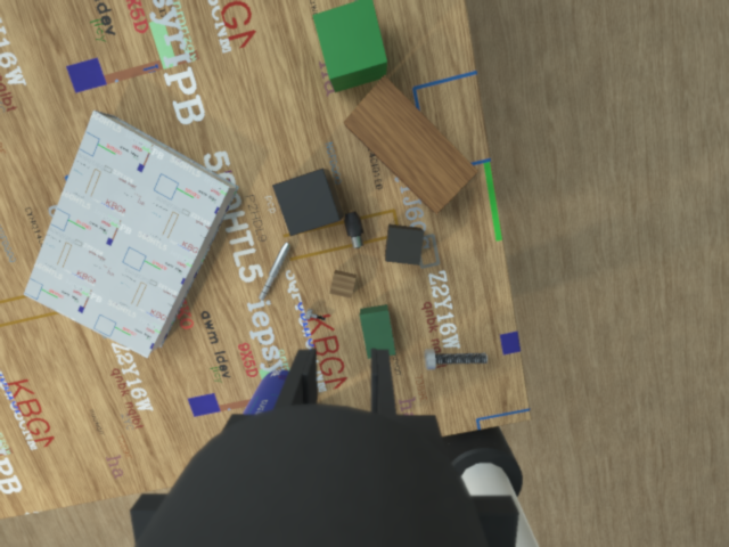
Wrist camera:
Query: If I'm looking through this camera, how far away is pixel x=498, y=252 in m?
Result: 0.407
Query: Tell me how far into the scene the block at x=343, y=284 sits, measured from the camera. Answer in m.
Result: 0.402
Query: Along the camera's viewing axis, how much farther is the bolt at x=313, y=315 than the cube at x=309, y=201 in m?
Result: 0.067
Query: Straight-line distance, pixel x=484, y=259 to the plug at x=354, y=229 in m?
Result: 0.139
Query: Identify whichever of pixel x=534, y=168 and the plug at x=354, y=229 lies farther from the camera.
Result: pixel x=534, y=168
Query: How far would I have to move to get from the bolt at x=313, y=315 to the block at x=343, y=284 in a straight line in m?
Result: 0.050
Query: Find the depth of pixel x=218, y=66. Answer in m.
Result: 0.375
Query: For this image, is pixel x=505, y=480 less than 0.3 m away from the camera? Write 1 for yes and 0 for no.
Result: 0
